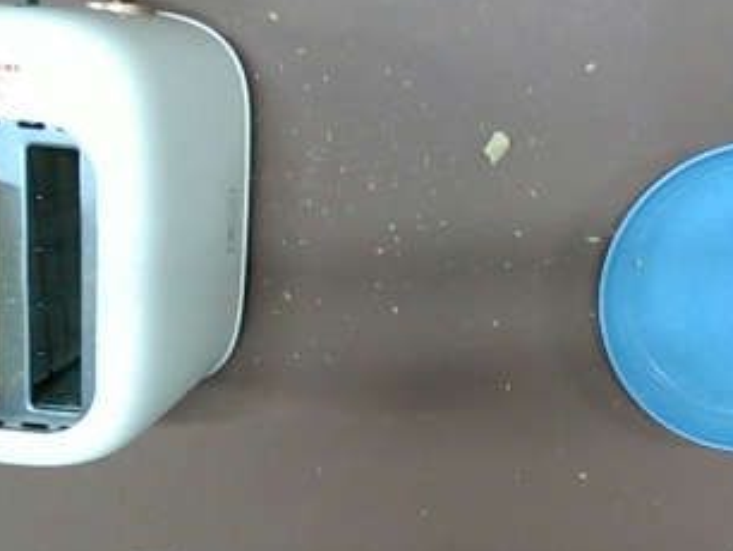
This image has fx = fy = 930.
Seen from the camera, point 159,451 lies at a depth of 0.660 m.
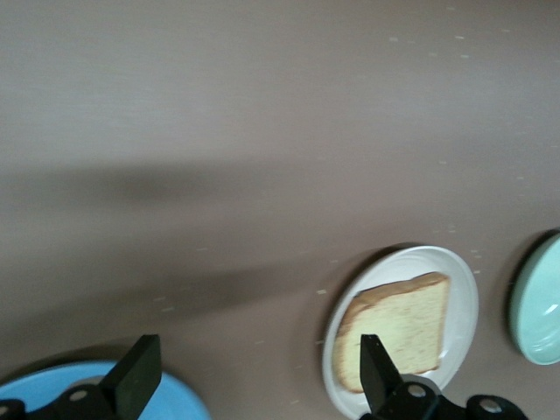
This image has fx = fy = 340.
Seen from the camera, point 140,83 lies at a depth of 0.232 m.
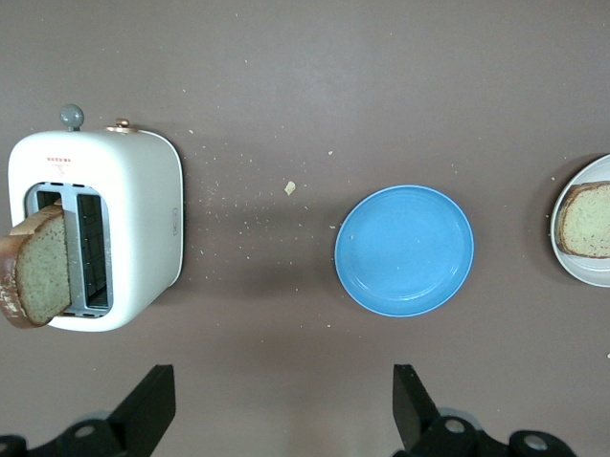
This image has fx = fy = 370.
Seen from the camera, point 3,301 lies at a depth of 0.328 m.
